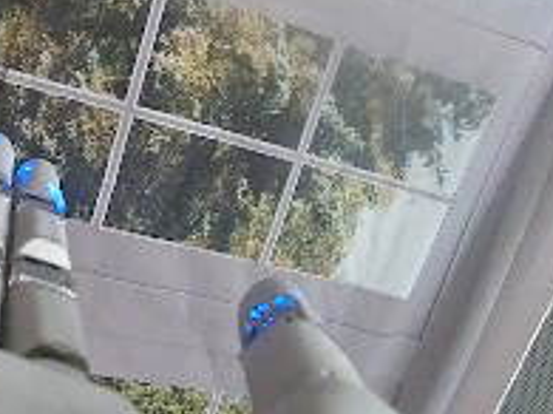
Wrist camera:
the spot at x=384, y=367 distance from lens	86.4 cm
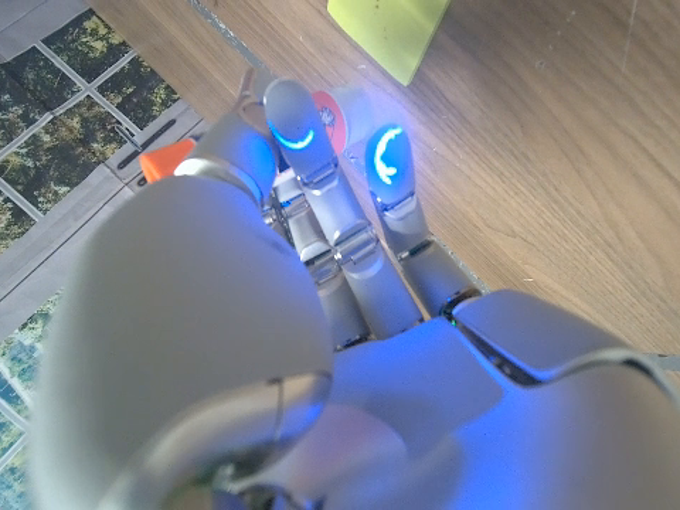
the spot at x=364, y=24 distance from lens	21.8 cm
